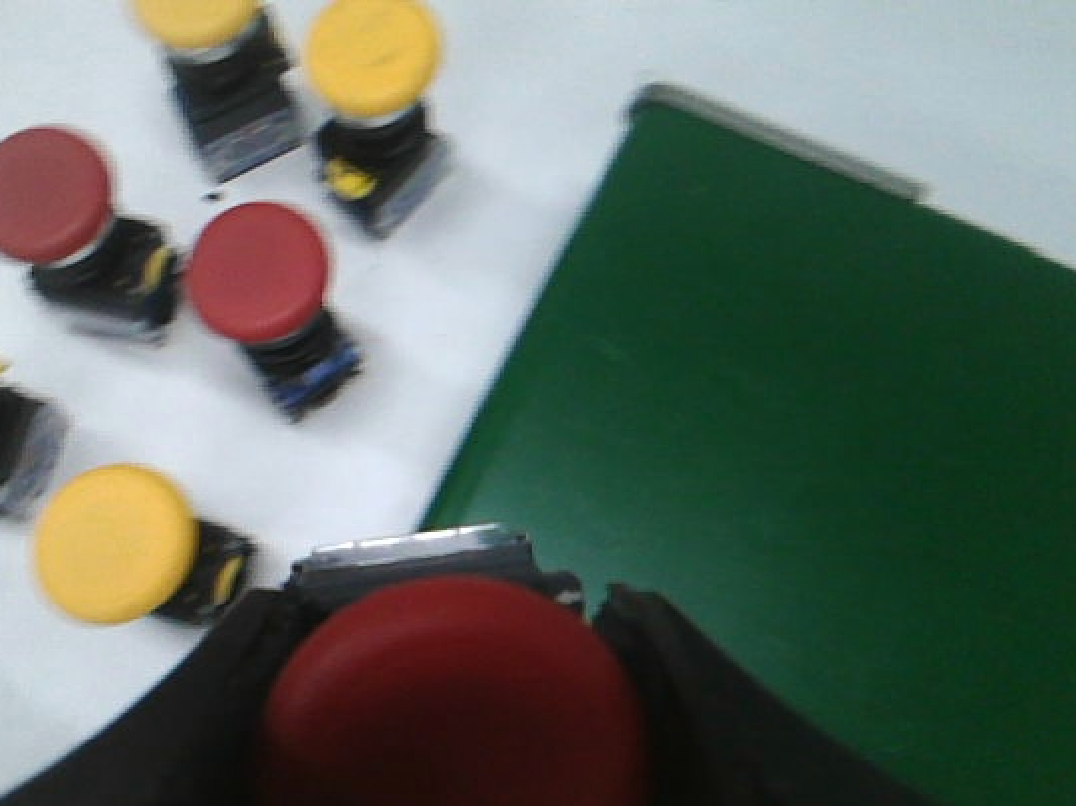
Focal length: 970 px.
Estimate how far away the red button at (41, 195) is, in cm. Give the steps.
Real size ≈ 3.8 cm
Edges: (41, 128), (41, 263)
Size in pixels = 263 - 128 = 135 px
Distance from the camera = focal length · real size / size in pixels = 970 · 3.8 / 135 = 27.3 cm
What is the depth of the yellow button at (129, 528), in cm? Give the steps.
Real size ≈ 3.8 cm
Edges: (55, 603), (173, 485)
Size in pixels = √((173 - 55)² + (603 - 485)²) = 167 px
Distance from the camera = focal length · real size / size in pixels = 970 · 3.8 / 167 = 22.1 cm
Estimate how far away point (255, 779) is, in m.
0.098
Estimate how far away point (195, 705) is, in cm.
9.0
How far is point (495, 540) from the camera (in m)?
0.135
